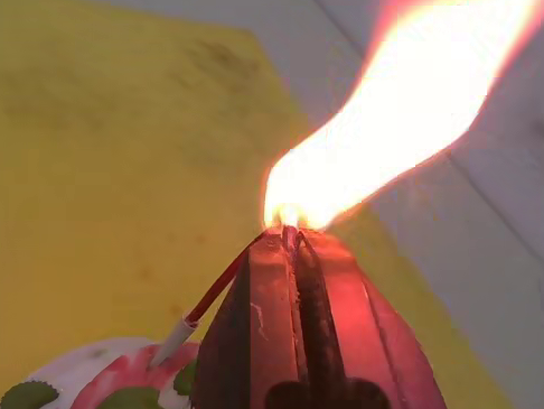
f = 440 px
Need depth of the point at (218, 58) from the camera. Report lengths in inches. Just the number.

18.3

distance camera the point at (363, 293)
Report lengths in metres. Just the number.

0.075

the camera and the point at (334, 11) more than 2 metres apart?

no

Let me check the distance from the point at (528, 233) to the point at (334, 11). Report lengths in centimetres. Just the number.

51.3

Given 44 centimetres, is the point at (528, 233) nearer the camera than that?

no

